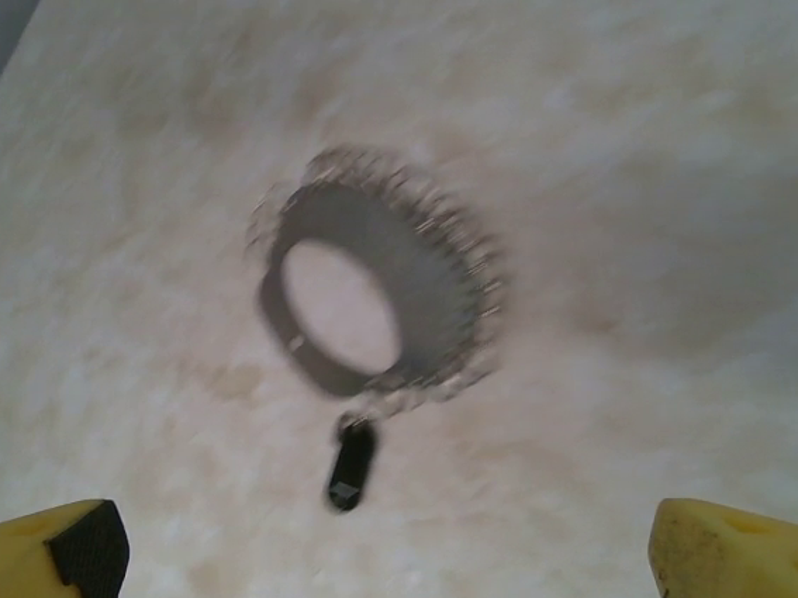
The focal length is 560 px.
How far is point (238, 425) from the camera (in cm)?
34.0
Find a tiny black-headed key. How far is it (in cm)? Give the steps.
Pixel: (351, 467)
Opposite edges: (339, 511), (363, 420)
Apparent size = √((363 - 339)² + (511 - 420)²) = 94 px
Physical size ≈ 4.9 cm
Depth = focal length · physical size / apparent size = 560 · 4.9 / 94 = 29.2 cm
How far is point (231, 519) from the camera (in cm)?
32.1
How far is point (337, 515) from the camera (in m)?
0.294
